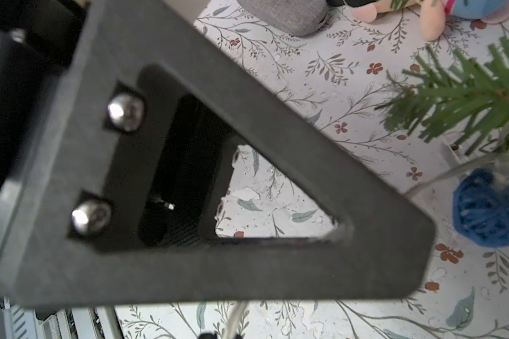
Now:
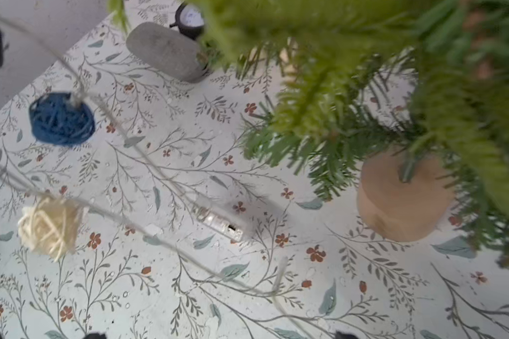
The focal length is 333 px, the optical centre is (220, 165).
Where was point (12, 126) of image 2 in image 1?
hidden
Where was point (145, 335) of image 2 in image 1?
hidden
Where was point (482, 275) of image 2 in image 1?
out of view
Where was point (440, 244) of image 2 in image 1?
out of view
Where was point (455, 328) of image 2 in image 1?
out of view
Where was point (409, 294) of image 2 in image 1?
out of view
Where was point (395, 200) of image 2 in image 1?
out of view
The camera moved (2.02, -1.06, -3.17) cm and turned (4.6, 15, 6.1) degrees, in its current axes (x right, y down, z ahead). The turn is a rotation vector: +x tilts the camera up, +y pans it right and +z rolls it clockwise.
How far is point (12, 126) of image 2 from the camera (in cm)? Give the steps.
In image 1: hidden, so can't triangulate
Depth by eye ≈ 55.9 cm
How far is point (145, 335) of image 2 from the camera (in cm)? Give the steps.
In image 1: hidden, so can't triangulate
Depth by eye ≈ 33.0 cm
